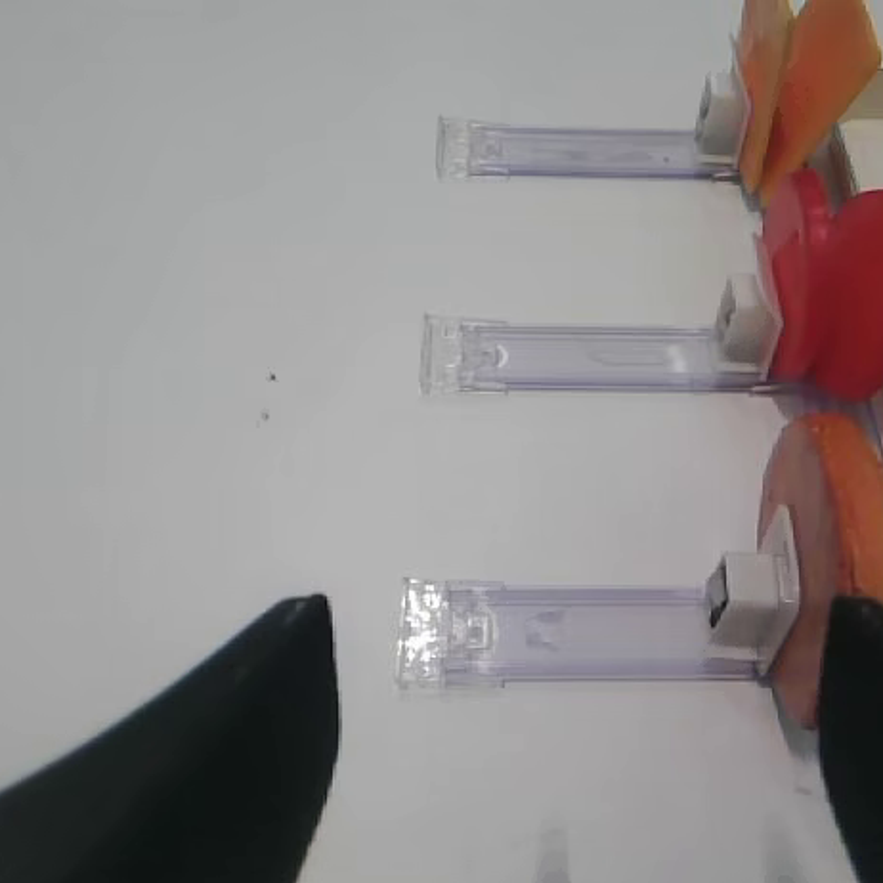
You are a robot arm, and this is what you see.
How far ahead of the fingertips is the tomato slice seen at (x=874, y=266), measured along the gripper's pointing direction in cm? 24.1
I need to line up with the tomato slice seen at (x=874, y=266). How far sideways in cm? 11.3 to the right
